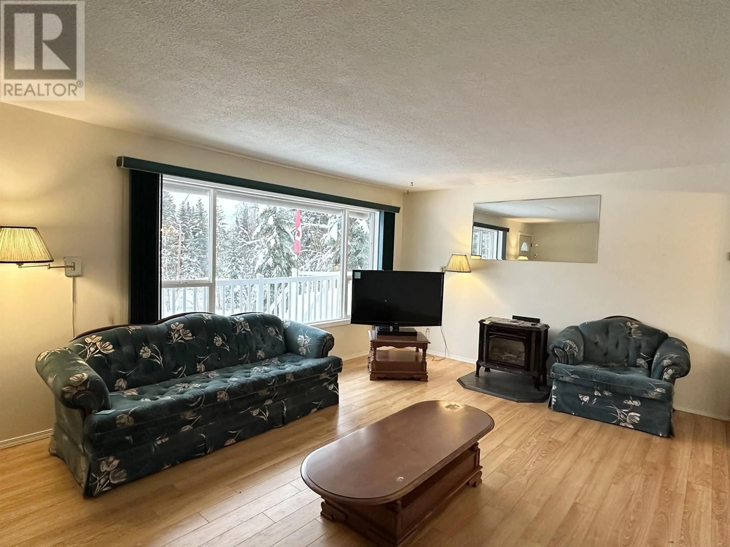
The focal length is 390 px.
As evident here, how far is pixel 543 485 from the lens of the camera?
2.46 m

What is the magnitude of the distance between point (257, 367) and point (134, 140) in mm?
2137

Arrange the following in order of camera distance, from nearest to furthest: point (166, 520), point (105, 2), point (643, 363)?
point (105, 2) → point (166, 520) → point (643, 363)

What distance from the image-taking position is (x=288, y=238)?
4.56m

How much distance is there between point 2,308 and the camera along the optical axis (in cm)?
266

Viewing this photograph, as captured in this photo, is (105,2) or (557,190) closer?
(105,2)

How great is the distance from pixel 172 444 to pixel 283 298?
2.23 metres

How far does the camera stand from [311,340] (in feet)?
12.0

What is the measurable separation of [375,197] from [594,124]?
122 inches

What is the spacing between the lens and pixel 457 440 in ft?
7.40

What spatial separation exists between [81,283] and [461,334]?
429 cm

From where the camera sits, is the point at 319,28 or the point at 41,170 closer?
the point at 319,28

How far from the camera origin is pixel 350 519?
6.69 feet

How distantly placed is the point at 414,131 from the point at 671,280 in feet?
9.83

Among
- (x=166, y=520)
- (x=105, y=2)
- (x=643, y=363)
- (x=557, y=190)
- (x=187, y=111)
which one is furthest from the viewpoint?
(x=557, y=190)

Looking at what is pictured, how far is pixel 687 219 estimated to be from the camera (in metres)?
3.75

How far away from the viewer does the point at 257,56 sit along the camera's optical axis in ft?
6.14

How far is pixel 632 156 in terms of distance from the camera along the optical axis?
347 cm

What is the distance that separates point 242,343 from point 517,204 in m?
3.55

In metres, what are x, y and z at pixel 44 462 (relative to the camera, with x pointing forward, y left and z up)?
(2.55, 2.09, -1.23)

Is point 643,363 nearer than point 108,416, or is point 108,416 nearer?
point 108,416

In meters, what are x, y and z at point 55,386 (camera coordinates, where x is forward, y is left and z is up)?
(2.21, 1.75, -0.64)

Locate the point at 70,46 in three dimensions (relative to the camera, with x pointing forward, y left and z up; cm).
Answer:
(182, 137, 106)
